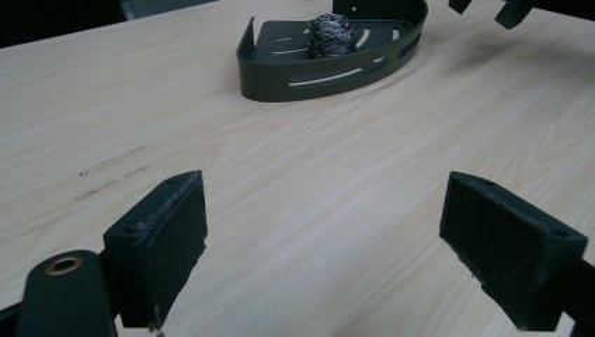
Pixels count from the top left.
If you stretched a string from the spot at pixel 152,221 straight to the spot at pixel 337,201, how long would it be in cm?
About 16.0 cm

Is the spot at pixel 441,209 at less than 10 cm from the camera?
No

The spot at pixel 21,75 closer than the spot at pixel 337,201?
No

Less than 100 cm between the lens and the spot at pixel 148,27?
Yes

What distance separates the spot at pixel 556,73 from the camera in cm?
About 34.3 cm

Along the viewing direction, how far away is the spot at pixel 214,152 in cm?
About 25.4 cm

